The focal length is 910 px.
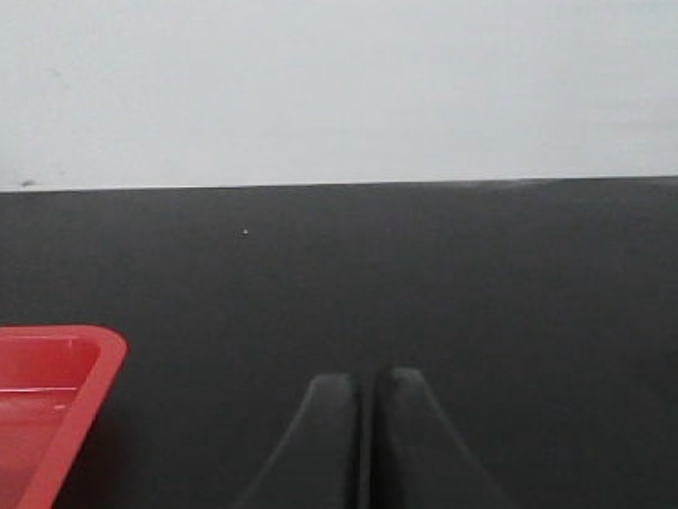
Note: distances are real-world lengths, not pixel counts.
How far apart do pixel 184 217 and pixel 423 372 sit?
337 mm

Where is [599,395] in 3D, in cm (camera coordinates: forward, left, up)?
(50.4, -14.4, -7.8)

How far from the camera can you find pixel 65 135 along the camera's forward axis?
2.846 feet

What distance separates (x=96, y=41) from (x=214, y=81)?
11.1 cm

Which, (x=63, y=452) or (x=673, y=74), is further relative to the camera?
(x=673, y=74)

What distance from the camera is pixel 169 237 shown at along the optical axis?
752 mm

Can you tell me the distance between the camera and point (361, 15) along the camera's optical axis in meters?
0.818

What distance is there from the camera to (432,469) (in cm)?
9.1

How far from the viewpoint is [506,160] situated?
2.852 feet

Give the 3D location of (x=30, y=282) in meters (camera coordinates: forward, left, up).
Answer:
(0.679, 0.226, -0.020)

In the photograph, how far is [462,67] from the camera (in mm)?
835

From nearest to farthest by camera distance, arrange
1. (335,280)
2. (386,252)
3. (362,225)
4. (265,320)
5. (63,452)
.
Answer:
1. (63,452)
2. (265,320)
3. (335,280)
4. (386,252)
5. (362,225)

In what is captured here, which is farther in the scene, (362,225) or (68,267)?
(362,225)

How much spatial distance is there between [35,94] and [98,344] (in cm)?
42.6

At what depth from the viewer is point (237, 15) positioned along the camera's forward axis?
82.0cm

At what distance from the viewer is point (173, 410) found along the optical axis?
50.1 cm

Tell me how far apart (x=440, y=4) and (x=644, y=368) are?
0.417 meters

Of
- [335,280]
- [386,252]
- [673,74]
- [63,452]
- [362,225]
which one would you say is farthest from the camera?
[673,74]

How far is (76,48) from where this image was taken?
83.5cm

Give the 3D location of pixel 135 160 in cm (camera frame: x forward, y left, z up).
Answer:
(87.6, 19.5, 9.0)

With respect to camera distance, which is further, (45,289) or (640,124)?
(640,124)

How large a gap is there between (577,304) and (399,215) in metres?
0.213
